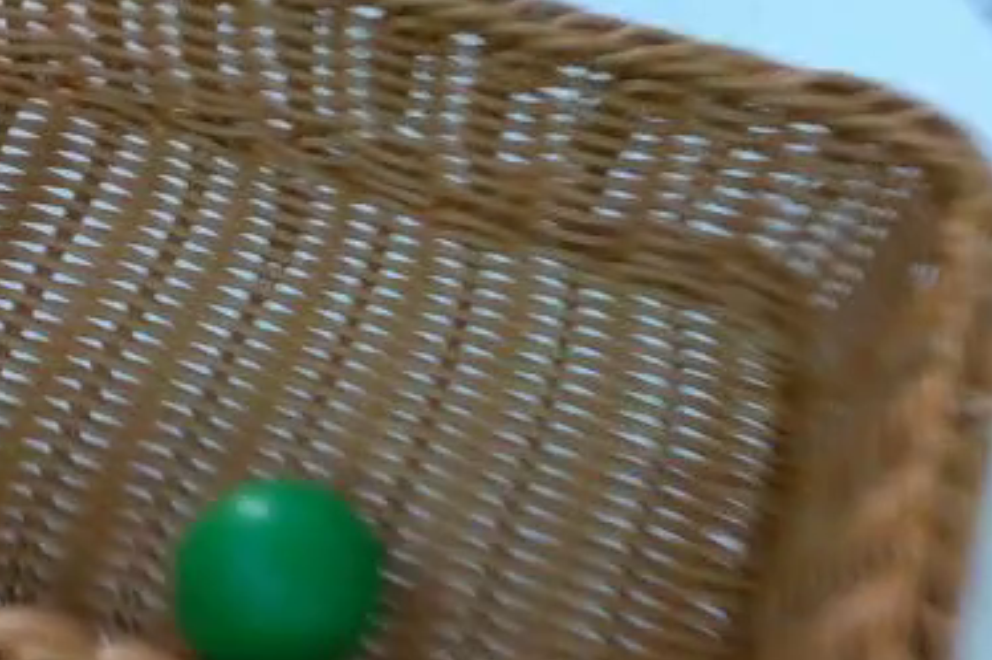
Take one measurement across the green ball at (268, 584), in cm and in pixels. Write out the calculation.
Physical size: about 5.2 cm
Opposite edges: (173, 578), (379, 591)
Size in pixels = sqrt((379 - 173)^2 + (591 - 578)^2) = 206 px
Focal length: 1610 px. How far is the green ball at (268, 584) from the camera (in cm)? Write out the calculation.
Depth = focal length * physical size / size in pixels = 1610 * 5.2 / 206 = 40.6 cm
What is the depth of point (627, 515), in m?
0.435
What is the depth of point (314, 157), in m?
0.466
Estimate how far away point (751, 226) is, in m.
0.434
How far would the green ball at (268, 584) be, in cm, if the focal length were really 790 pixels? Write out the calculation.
Depth = focal length * physical size / size in pixels = 790 * 5.2 / 206 = 19.9 cm
